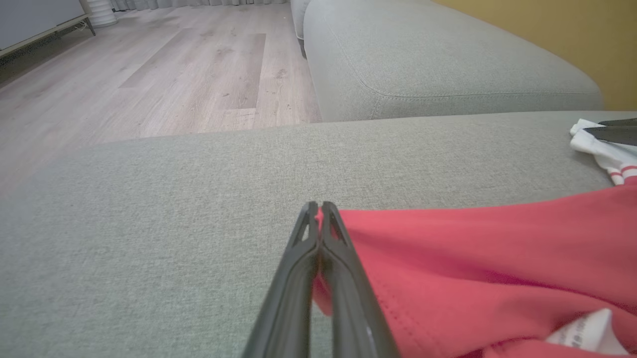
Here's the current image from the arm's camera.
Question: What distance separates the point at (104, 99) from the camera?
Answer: 43.8 inches

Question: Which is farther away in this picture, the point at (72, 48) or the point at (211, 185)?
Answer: the point at (72, 48)

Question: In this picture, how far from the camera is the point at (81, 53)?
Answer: 62.5 inches

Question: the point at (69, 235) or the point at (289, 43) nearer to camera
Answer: the point at (69, 235)

